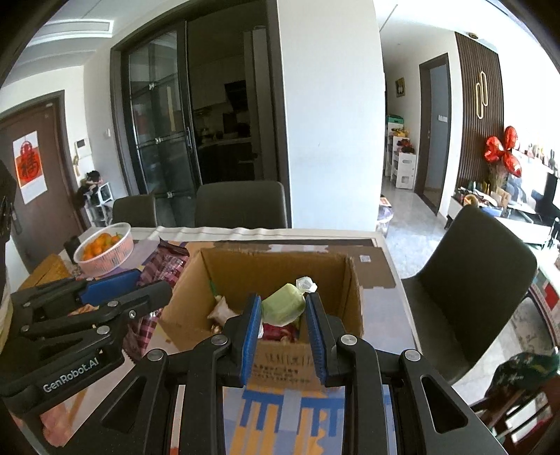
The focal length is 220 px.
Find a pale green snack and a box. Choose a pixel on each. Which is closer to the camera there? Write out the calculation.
Pale green snack: pixel (284, 305), depth: about 11.7 cm
Box: pixel (240, 269), depth: about 33.0 cm
Compare the depths: 11.7 < 33.0
Closer to the camera: pale green snack
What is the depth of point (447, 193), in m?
1.910
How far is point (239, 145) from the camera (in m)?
3.127
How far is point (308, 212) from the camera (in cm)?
143.8
